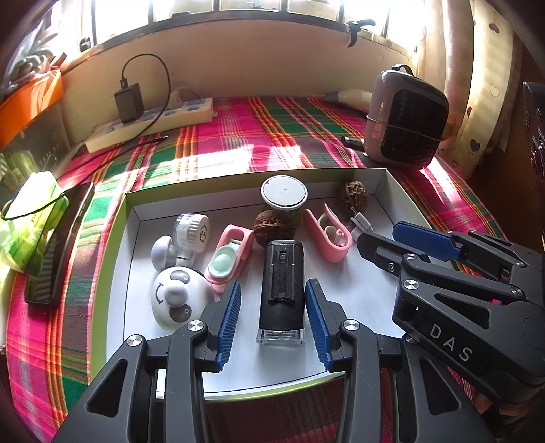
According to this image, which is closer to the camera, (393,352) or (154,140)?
(393,352)

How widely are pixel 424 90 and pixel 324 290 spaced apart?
0.252 meters

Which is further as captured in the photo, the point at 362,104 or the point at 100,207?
the point at 362,104

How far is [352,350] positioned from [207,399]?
0.208 ft

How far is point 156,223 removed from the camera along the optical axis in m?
0.164

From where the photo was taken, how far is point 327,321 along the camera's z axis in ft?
0.264

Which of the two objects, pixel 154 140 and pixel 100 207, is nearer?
pixel 100 207

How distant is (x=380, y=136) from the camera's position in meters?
0.214

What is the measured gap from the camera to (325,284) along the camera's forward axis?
14.1cm

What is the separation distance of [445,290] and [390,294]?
83 millimetres

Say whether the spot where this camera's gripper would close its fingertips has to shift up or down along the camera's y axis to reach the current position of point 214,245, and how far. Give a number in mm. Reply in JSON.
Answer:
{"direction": "up", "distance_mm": 25}

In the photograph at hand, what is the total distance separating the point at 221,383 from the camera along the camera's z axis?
97 mm

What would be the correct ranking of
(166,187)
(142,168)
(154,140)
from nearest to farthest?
(166,187), (142,168), (154,140)

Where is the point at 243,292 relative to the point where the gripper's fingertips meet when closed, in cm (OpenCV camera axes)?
(-1.9, 0.6, 0.4)

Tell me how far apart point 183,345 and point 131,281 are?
0.319 ft

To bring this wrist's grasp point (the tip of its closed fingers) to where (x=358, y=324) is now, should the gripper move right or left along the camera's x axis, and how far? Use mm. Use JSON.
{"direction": "right", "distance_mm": 36}

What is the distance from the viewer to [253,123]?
0.300 m

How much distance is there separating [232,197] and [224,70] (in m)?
0.356

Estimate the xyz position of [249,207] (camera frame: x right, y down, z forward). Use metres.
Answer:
(-0.020, -0.021, 0.179)

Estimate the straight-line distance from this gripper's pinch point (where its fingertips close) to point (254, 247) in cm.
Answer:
3.6

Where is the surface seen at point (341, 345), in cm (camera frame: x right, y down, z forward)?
(2.7, 4.4, 7.1)

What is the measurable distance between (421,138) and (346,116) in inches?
7.87

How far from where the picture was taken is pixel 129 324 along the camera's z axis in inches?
4.30

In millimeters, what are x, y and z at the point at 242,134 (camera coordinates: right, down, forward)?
(-43, -138, 273)

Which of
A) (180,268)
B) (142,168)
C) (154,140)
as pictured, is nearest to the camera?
(180,268)

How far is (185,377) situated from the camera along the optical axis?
1.97 inches

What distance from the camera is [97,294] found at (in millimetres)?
87
